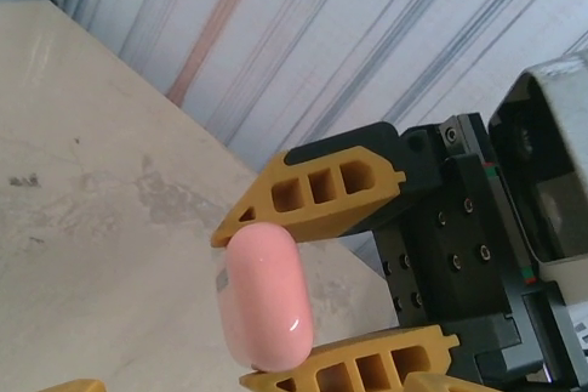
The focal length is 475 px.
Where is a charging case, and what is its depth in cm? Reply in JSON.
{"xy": [265, 300], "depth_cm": 13.3}
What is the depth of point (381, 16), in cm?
64.0
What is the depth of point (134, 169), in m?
0.571
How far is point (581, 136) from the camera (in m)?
0.093
